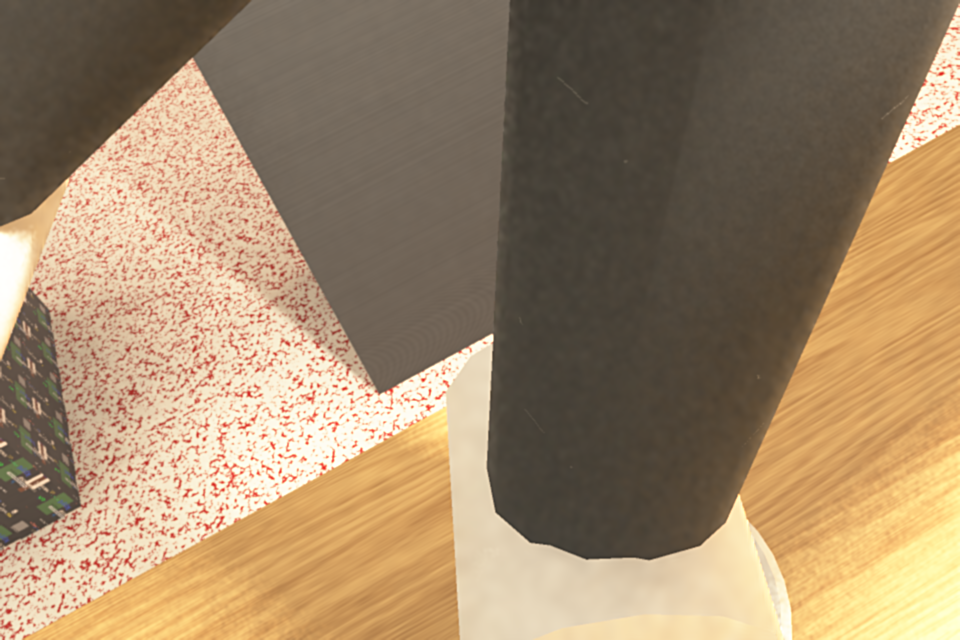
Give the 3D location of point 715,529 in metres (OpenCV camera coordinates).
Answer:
(0.075, 0.066, 0.279)

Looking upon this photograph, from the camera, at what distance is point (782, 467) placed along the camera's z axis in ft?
1.47

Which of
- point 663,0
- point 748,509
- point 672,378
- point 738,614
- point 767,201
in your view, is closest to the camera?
point 663,0

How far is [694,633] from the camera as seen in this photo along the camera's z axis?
26.6cm

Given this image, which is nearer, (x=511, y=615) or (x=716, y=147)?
(x=716, y=147)

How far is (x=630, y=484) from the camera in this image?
236 mm

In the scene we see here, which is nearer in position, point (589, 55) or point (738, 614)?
point (589, 55)

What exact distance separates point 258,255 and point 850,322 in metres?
1.32

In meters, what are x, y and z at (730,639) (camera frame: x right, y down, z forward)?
(0.077, 0.098, 0.272)

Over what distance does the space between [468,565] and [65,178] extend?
0.18 m

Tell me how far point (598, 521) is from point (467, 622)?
69 millimetres

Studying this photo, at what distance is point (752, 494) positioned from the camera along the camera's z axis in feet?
1.46

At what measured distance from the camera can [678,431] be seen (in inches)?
8.55

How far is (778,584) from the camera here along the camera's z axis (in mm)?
378

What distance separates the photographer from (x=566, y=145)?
6.74 inches

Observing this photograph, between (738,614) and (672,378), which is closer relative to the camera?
(672,378)

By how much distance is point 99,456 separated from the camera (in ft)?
4.65

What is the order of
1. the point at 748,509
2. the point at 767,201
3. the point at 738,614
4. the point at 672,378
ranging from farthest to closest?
the point at 748,509 → the point at 738,614 → the point at 672,378 → the point at 767,201

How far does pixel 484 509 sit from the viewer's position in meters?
0.30

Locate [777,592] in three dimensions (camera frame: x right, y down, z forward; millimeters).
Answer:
(126, 116, 375)

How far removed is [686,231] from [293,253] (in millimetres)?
1514

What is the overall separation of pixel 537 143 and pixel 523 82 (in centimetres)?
1.2

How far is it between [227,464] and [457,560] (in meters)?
1.11
